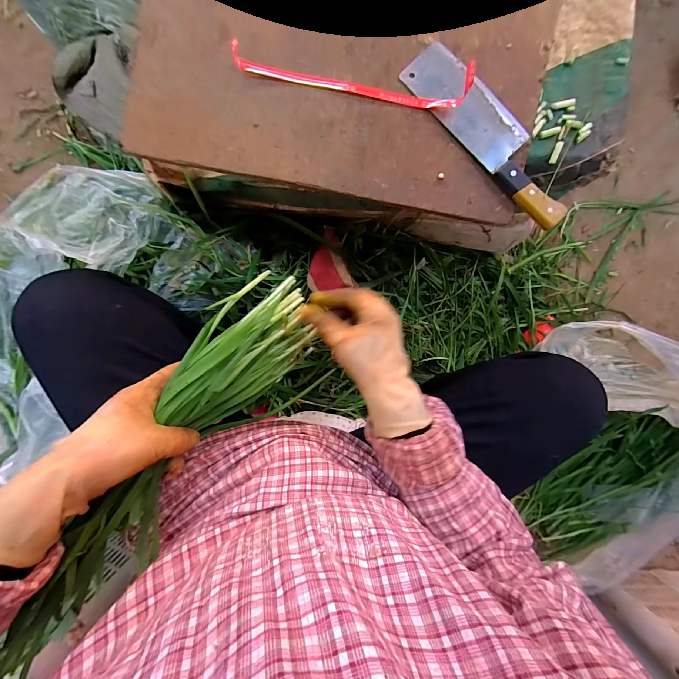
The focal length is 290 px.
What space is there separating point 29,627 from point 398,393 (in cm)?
36.5

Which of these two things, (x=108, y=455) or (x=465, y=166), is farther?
(x=465, y=166)

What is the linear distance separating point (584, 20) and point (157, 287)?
701mm

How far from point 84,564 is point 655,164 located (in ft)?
4.306

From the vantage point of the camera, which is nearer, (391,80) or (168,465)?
(168,465)

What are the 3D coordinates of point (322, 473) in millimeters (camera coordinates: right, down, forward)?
(-17, 138, 296)

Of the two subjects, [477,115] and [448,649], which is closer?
[448,649]

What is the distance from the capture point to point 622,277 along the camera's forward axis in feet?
2.471

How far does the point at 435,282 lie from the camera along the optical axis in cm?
62.1

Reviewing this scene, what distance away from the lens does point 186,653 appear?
0.501 ft

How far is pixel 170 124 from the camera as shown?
37.4 cm

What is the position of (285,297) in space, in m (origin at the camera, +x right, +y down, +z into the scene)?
(-0.064, -0.050, 0.338)

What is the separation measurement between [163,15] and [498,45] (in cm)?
42.5

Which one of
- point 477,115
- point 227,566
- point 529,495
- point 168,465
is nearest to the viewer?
point 227,566

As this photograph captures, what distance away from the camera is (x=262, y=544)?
21.7cm

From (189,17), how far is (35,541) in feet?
1.884

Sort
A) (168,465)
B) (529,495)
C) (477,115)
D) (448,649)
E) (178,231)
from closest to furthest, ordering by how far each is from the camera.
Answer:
(448,649) < (168,465) < (477,115) < (178,231) < (529,495)

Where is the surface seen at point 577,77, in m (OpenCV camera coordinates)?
(0.310, -0.342, 0.376)

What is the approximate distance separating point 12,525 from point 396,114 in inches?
20.97

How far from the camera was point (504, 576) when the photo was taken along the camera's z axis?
0.816 ft

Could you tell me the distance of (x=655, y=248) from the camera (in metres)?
0.744

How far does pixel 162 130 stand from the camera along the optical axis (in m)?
0.374

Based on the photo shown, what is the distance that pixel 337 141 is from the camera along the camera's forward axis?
0.371 metres
